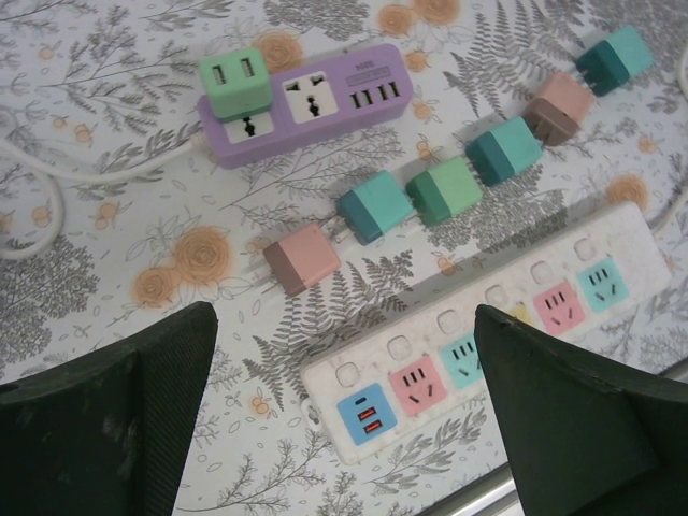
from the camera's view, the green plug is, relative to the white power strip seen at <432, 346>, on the left.
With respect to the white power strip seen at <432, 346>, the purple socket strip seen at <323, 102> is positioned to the left in the frame.
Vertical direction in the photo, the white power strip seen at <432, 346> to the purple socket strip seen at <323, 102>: up.
